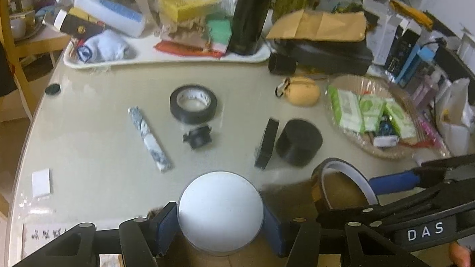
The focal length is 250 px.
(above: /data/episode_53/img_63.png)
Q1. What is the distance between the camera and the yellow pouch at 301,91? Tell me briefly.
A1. About 401 mm.

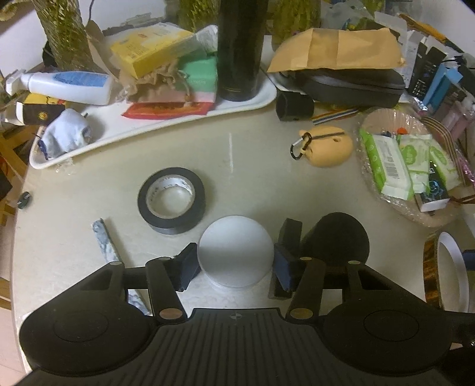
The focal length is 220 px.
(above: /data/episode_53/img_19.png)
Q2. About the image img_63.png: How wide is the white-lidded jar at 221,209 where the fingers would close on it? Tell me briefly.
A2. Around 50 mm across.

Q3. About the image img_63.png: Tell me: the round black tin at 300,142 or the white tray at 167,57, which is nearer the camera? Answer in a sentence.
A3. The round black tin is closer to the camera.

